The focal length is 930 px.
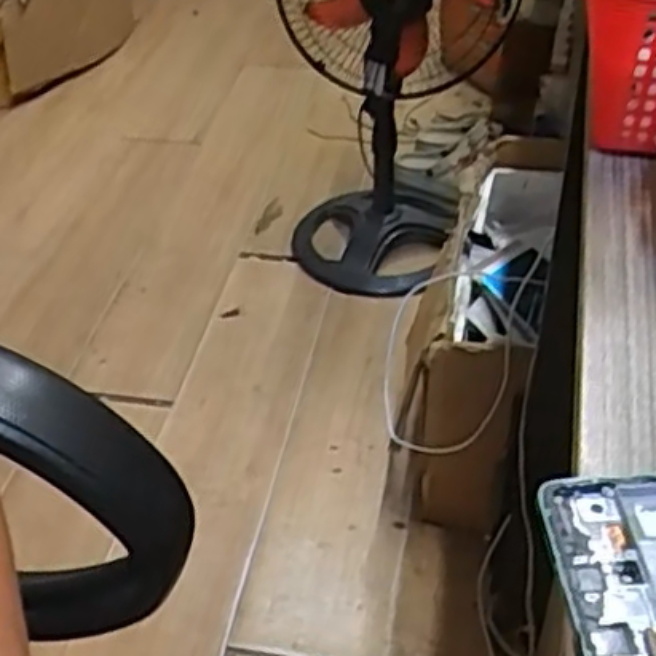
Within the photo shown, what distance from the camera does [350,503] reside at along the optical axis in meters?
1.250

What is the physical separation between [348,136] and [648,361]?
1672mm

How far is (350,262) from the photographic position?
163.3 cm

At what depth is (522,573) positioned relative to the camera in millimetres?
1088

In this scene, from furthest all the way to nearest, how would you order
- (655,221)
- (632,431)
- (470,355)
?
(470,355), (655,221), (632,431)

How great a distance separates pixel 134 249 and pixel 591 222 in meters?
1.339

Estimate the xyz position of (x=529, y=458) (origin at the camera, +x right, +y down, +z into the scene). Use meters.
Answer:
(0.216, 0.141, 1.012)

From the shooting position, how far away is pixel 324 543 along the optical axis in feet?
4.118

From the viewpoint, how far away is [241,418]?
1.253m

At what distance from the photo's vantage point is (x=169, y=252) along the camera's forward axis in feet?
5.574

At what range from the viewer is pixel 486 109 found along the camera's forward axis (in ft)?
6.773

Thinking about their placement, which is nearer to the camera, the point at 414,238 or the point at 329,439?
the point at 329,439

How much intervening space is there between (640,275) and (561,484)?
0.135 metres

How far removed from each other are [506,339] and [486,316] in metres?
0.080

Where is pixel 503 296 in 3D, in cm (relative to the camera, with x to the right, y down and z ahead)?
(20.1, -3.6, 108.6)

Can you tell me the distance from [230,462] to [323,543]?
0.577 ft

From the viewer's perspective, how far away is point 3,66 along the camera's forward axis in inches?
82.17

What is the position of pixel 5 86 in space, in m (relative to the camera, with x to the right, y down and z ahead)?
(-0.731, -0.546, 2.111)

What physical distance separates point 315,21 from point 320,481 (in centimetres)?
65.5

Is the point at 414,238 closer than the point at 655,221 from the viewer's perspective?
No

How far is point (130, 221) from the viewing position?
1777 mm

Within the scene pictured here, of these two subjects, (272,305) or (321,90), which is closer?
(272,305)

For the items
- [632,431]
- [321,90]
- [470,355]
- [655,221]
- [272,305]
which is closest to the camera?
[632,431]
